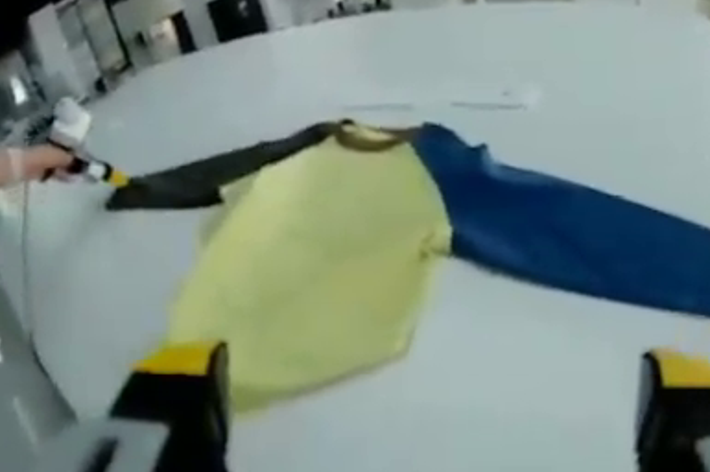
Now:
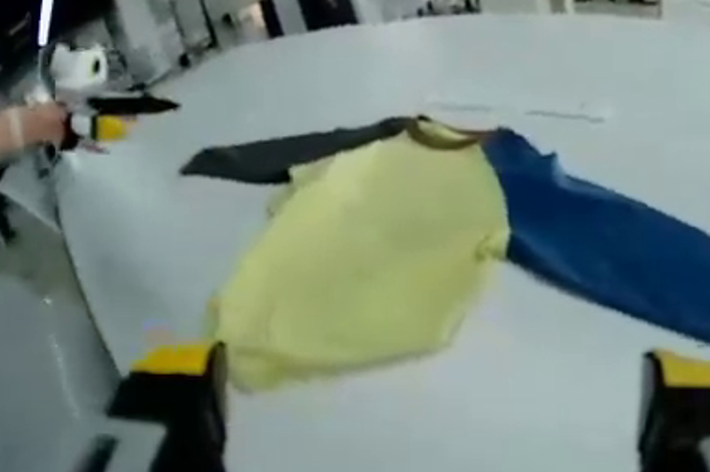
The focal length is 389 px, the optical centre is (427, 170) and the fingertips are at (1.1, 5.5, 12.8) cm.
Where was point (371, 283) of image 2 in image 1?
[320, 295]
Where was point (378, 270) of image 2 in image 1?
[325, 281]
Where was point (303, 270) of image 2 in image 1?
[247, 292]
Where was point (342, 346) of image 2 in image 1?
[300, 365]
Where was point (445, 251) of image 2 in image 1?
[389, 254]
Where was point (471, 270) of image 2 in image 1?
[417, 269]
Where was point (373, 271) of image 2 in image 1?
[320, 283]
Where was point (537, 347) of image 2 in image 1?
[497, 339]
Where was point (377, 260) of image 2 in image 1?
[322, 272]
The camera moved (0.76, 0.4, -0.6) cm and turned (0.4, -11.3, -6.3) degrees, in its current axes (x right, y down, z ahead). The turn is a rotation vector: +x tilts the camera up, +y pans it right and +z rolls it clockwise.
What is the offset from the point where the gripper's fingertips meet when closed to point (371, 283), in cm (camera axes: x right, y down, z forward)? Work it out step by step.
Match in image 1: (320, 295)
Lens distortion: too large to triangulate
Estimated depth ≈ 32.2 cm
Right of the camera ≈ -4.8 cm
Down from the camera ≈ 9.7 cm
From the fingertips = (right, down, depth) - fingertips = (-4.8, 9.7, 32.2) - (1.1, 5.5, 12.8) = (-5.9, 4.2, 19.4) cm
Between the fingers? no
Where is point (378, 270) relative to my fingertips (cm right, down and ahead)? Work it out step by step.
Match in image 1: (325, 281)
Lens distortion: too large to triangulate
Estimated depth ≈ 33.3 cm
Right of the camera ≈ -4.3 cm
Down from the camera ≈ 8.8 cm
From the fingertips = (right, down, depth) - fingertips = (-4.3, 8.8, 33.3) - (1.1, 5.5, 12.8) = (-5.4, 3.3, 20.5) cm
Between the fingers? no
